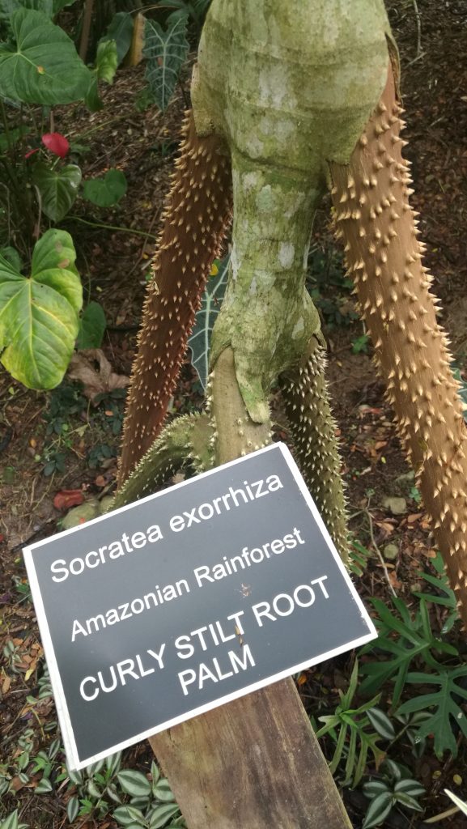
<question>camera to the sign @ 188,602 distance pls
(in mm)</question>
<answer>~562 millimeters</answer>
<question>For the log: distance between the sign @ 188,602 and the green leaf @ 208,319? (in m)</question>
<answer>~0.658 meters</answer>
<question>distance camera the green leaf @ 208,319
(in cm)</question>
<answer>~116.4 centimeters</answer>
